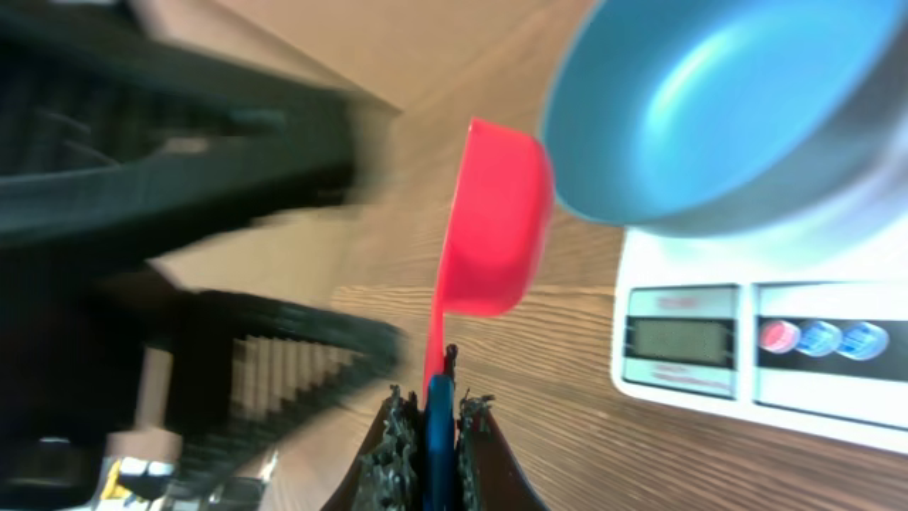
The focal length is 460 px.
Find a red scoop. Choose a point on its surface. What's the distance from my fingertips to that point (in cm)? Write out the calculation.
Where the fingertips would meet: pixel (449, 422), depth ≈ 9.5 cm
Red scoop: pixel (502, 198), depth ≈ 12.3 cm
Forward = object depth - fingertip depth = 12.3 - 9.5 = 2.8 cm
Right of the fingertips ≈ 1.4 cm
Down from the fingertips ≈ -5.0 cm
Straight-line distance = sqrt(forward^2 + right^2 + down^2) = sqrt(2.8^2 + 1.4^2 + (-5.0)^2) = 5.9 cm
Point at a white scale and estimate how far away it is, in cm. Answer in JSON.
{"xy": [761, 338], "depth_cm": 21.0}
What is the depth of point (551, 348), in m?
0.35
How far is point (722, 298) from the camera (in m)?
0.23
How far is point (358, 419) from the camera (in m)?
0.60
